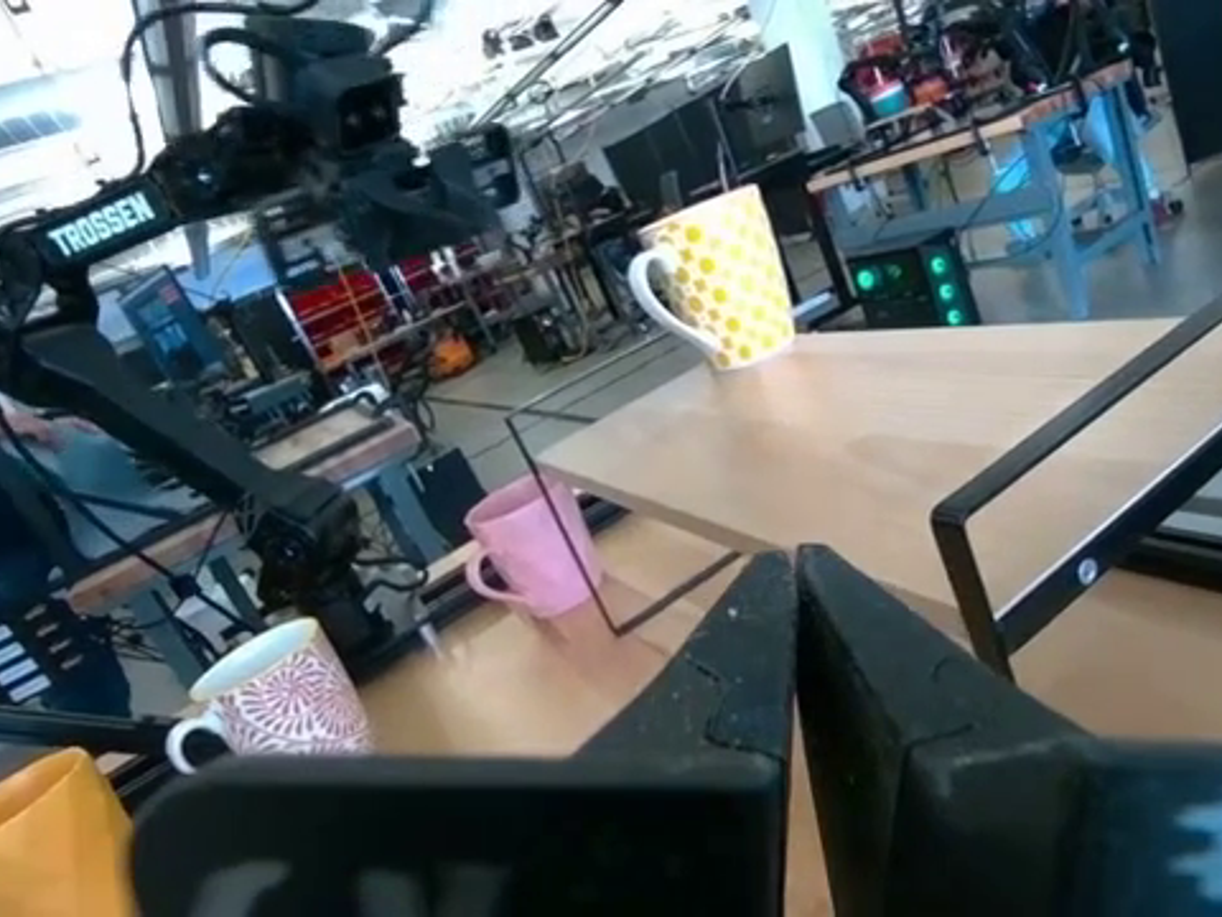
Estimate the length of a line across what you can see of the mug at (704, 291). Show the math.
Real size ≈ 9.2 cm
Edge pixels: (647, 312), (779, 264)
Size in the image = √((779 − 647)² + (312 − 264)²) = 140 px
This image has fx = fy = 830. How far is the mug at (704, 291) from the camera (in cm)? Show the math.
Depth = focal length × real size / size in the image = 830 × 9.2 / 140 = 54.5 cm
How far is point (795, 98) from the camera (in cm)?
400.9
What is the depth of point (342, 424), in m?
2.222
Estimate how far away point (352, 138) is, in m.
0.534
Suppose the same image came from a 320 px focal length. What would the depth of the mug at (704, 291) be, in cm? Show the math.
Depth = focal length × real size / size in the image = 320 × 9.2 / 140 = 21.0 cm
